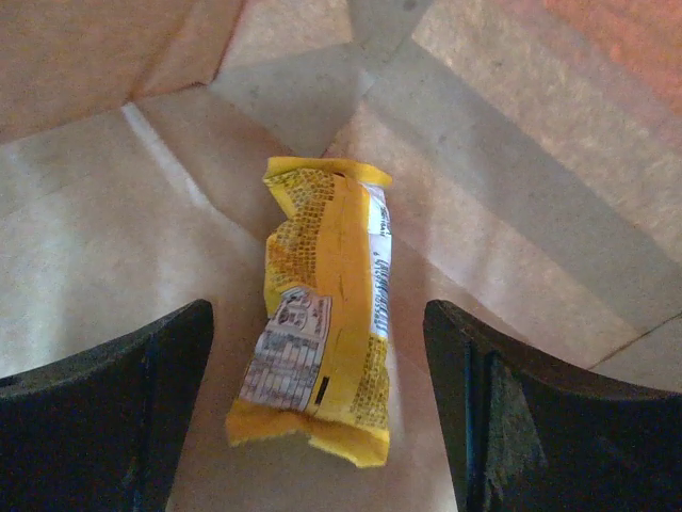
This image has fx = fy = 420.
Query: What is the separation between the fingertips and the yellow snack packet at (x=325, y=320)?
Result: 9 millimeters
